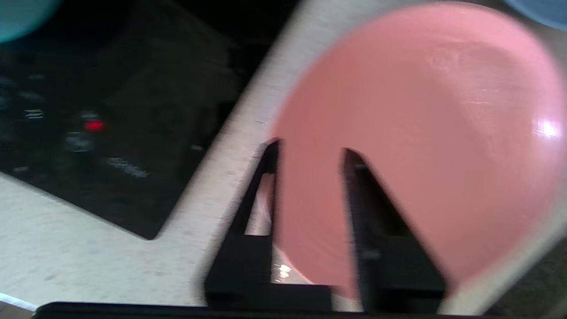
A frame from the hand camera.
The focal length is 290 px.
**What's the distance to point [304, 76] from the camera position?**
18.5 cm

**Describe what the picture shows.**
A black gripper is positioned over the edge of a pink plate on a light speckled countertop, next to a black panel with a small red light and partly visible bluish items at the top edge.

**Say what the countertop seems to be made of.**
It seems to be made of speckled stone or a stone-look laminate.

**Compute the depth of point [277, 125] in camera coordinates.**
19.2 cm

**Depth estimate for the pink plate seen at [421, 111], please.**
19.5 cm

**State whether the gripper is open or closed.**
The gripper is open.

